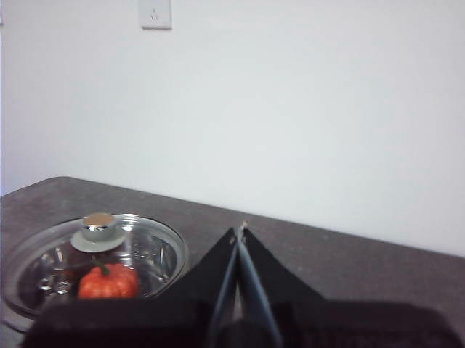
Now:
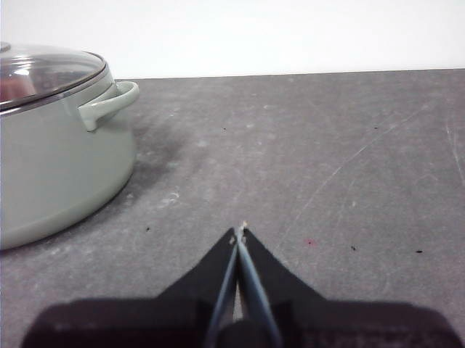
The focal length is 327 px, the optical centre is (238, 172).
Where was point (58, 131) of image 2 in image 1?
hidden
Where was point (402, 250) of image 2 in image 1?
out of view
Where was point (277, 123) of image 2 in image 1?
hidden
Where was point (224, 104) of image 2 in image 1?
hidden
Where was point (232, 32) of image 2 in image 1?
[283, 185]
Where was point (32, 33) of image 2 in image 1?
[123, 150]
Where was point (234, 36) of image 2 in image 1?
[284, 188]
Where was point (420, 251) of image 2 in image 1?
out of view
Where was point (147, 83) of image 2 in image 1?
[205, 208]
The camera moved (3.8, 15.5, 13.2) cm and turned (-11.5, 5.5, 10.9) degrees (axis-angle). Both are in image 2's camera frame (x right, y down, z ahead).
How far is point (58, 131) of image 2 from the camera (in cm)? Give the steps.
Same point in image 1: hidden, so can't triangulate
Estimated depth: about 28.1 cm
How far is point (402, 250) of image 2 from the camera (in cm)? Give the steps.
Same point in image 1: out of view, so can't triangulate
Estimated depth: about 27.7 cm
